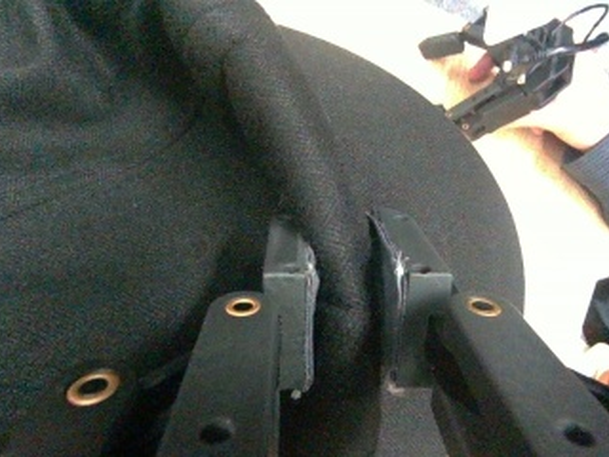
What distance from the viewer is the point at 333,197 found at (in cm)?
8.9

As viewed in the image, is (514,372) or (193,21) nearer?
(514,372)

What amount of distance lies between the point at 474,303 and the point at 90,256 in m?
0.101

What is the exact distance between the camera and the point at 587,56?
339 millimetres

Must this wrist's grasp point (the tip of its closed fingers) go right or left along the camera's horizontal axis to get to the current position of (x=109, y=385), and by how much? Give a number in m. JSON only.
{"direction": "left", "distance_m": 0.037}

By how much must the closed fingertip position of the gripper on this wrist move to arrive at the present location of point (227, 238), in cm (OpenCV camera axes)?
(-3.3, -0.4, 1.5)

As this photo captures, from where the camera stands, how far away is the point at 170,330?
0.108 m

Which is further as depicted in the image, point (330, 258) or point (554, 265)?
point (554, 265)

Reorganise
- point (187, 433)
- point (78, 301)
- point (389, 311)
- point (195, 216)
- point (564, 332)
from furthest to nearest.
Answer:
point (564, 332), point (195, 216), point (78, 301), point (389, 311), point (187, 433)

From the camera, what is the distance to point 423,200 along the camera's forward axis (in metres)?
0.156

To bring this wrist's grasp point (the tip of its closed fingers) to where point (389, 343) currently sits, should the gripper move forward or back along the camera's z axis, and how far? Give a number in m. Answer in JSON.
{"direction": "back", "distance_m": 0.029}

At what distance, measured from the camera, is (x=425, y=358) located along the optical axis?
8.1 centimetres

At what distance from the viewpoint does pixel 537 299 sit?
1.280 ft

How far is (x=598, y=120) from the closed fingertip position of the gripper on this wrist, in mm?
358

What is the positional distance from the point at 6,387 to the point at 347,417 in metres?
0.077

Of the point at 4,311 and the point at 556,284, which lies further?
the point at 556,284

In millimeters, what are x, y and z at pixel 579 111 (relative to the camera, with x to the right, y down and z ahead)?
(234, -99, 350)

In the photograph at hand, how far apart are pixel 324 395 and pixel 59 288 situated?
0.244ft

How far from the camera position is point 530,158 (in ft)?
1.363

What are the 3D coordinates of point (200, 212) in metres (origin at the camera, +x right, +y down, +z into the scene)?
(-0.034, -0.005, 0.134)

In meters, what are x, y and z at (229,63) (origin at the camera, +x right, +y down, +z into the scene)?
(-0.018, -0.039, 0.097)

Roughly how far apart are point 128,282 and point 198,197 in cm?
3.7

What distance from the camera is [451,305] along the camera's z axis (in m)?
0.074

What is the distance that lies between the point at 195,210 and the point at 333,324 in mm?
68

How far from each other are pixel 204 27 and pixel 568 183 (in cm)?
42.7

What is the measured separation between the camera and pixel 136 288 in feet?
0.371

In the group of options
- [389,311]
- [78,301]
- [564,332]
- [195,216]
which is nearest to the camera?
[389,311]
